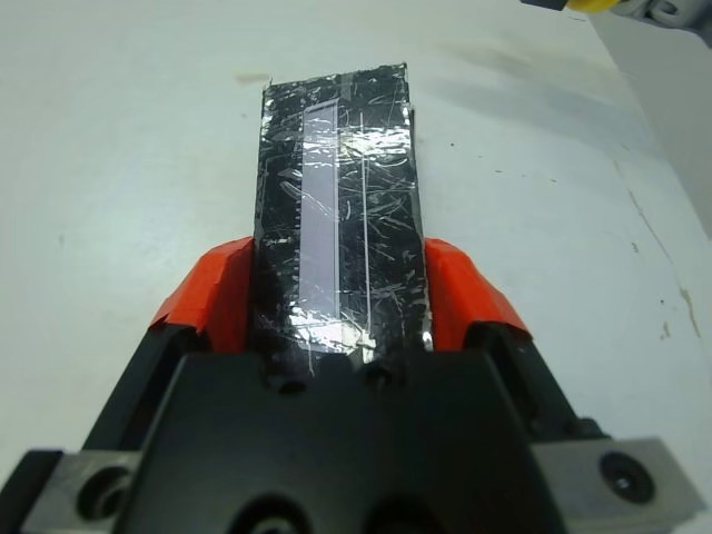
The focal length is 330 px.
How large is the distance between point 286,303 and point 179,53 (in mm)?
202

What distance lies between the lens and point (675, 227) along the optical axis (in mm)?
207

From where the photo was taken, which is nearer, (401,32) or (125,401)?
(125,401)

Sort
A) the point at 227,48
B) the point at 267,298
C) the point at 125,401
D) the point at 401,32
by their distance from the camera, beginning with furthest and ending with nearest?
the point at 401,32 → the point at 227,48 → the point at 267,298 → the point at 125,401

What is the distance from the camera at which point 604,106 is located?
0.893 ft

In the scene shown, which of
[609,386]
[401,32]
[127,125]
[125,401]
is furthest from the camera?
[401,32]

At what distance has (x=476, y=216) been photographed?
0.598ft

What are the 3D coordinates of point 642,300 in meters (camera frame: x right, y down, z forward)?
(0.160, 0.011, 0.170)

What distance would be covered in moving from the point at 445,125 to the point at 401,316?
0.17 meters

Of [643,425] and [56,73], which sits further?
[56,73]

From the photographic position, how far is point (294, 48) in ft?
0.78

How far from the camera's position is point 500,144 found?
8.66 inches

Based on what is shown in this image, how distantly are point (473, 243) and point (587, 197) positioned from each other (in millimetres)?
99

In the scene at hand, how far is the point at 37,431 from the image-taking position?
0.10 metres

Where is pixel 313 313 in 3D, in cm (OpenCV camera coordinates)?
(-0.7, 1.1, 10.9)

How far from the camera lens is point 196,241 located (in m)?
0.15

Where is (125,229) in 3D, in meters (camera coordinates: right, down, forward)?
(-0.090, -0.021, 0.144)

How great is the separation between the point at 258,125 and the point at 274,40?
98mm

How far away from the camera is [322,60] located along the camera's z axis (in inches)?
9.33

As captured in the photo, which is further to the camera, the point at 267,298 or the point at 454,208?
the point at 454,208

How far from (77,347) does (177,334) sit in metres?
0.07

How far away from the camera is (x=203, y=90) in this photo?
0.20 metres

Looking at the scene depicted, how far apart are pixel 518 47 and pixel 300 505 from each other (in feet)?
1.29
